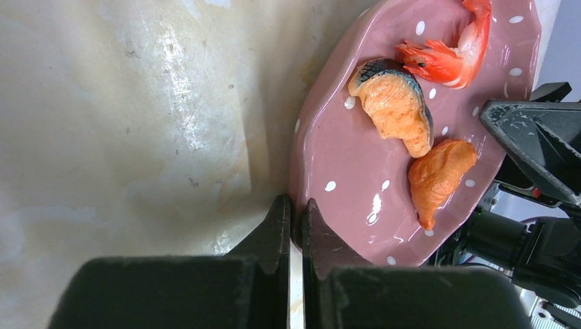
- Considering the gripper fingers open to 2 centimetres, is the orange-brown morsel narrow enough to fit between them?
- No.
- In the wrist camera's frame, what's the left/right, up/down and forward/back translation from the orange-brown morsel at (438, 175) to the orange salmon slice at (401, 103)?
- Left by 3.7 centimetres, then up by 3.6 centimetres, then back by 4.0 centimetres.
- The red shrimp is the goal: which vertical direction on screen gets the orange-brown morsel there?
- Up.
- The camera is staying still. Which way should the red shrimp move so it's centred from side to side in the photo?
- Left.
